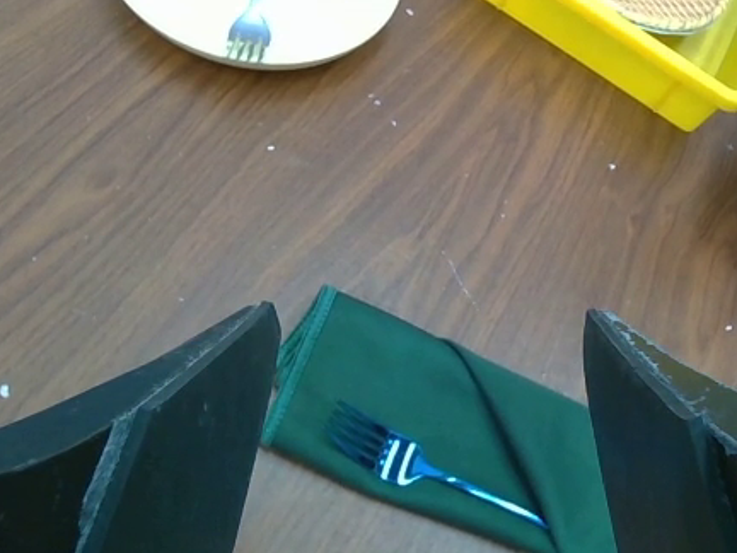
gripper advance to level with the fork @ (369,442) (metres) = 0.060
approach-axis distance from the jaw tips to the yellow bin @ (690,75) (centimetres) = 31.2
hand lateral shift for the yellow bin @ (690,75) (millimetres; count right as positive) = +173
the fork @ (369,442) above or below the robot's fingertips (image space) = below
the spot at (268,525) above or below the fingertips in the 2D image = below
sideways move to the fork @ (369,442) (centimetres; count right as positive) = -4.1
